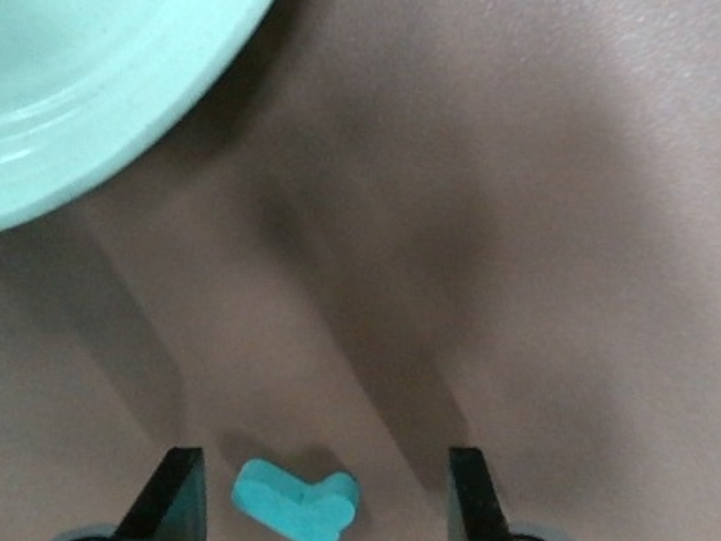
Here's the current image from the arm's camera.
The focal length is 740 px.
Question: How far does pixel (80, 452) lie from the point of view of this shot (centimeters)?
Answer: 17.7

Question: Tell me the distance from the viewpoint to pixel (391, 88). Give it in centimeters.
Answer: 14.0

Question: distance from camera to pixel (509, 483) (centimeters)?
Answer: 16.3

